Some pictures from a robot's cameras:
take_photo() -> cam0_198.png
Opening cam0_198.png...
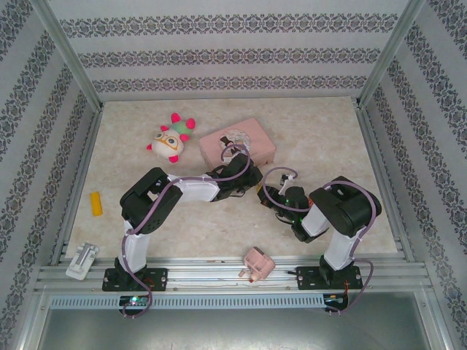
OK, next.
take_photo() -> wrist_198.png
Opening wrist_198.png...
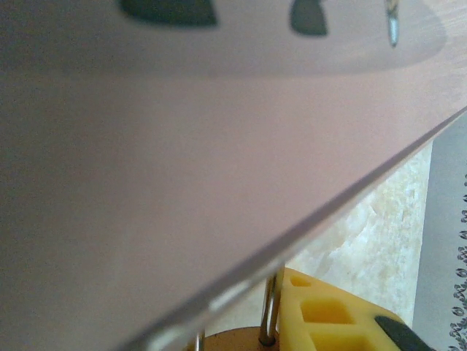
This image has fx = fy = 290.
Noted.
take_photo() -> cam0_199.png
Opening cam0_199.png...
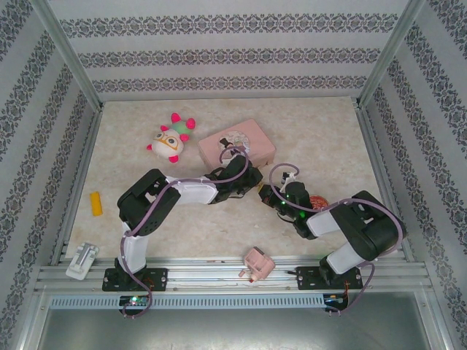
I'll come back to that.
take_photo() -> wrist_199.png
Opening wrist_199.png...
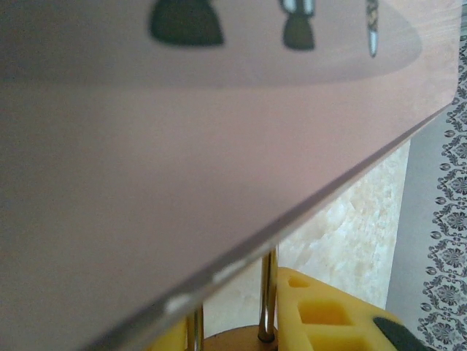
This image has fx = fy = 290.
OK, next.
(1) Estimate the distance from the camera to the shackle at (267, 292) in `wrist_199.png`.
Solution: About 8.0 cm
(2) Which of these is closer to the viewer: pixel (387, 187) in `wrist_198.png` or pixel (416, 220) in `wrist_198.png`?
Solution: Pixel (387, 187) in `wrist_198.png`
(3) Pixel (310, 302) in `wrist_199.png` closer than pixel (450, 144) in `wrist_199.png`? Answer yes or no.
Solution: Yes
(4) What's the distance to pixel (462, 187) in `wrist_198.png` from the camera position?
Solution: About 46.8 cm
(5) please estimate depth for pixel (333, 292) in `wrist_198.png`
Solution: About 7.2 cm
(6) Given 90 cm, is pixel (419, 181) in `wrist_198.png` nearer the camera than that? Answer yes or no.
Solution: Yes
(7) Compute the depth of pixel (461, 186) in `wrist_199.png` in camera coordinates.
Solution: About 47.2 cm
